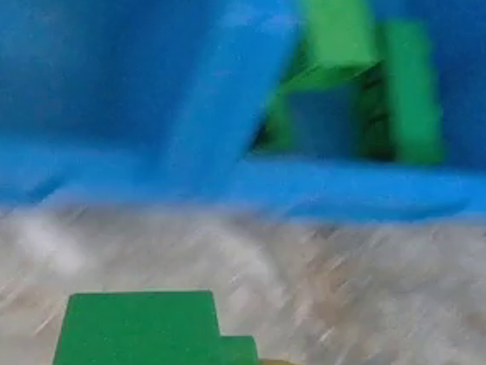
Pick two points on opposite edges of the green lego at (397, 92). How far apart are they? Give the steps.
True span ≈ 3.2 cm
Endpoints: (358, 97), (436, 89)
Span in the image = √((436 - 358)² + (97 - 89)²) = 78 px
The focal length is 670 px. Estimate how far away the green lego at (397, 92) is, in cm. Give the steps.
Distance from the camera = focal length × true span / span in the image = 670 × 3.2 / 78 = 27.5 cm
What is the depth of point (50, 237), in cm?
25.3
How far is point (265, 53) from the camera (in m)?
0.177
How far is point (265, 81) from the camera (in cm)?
18.3
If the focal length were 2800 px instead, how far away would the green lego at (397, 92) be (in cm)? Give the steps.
Distance from the camera = focal length × true span / span in the image = 2800 × 3.2 / 78 = 114.9 cm
